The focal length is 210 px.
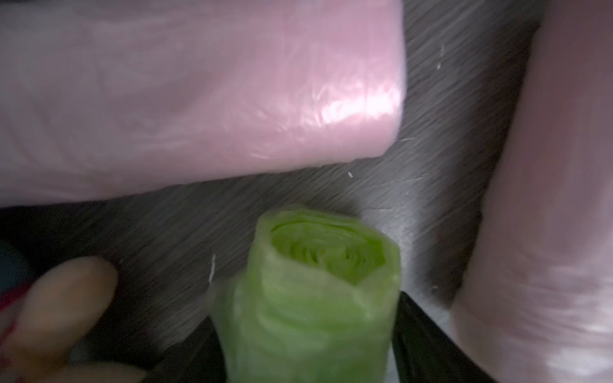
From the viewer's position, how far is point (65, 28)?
0.045 metres

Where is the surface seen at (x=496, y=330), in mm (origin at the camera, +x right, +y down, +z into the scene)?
(65, 48, 75)

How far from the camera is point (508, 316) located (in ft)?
0.237

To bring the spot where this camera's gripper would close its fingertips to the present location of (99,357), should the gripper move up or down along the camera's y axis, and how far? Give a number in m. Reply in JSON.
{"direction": "down", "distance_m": 0.033}

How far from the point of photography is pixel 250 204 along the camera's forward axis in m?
0.094

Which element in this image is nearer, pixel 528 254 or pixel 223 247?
pixel 528 254

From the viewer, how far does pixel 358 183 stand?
92 millimetres

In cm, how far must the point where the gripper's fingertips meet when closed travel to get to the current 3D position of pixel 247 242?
3.9

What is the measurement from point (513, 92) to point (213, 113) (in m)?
0.109

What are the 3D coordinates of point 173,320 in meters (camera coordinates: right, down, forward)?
(-0.068, 0.063, 0.105)

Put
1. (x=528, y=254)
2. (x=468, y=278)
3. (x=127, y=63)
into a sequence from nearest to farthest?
(x=127, y=63) → (x=528, y=254) → (x=468, y=278)

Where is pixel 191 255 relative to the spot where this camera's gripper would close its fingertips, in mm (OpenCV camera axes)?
(-55, -20, 3)

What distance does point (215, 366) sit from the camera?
0.206 ft

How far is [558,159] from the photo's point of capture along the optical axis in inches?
2.49

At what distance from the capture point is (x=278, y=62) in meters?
0.046

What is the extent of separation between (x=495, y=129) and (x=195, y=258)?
0.140m

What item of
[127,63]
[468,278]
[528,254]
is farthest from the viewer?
[468,278]

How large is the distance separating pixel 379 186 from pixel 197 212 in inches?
3.16

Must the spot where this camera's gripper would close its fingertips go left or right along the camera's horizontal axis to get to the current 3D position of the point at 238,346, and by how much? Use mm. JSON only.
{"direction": "left", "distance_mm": 22}

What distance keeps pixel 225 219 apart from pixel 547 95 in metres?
0.123

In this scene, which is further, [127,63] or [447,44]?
[447,44]

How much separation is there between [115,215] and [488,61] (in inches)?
6.49

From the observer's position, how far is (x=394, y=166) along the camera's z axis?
0.297 feet

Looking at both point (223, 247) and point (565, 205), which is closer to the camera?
point (565, 205)

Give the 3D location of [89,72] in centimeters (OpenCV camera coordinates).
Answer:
(-4.7, -2.2, 4.5)

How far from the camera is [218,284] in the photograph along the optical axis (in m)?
0.101

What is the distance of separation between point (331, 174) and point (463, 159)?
5.6 centimetres
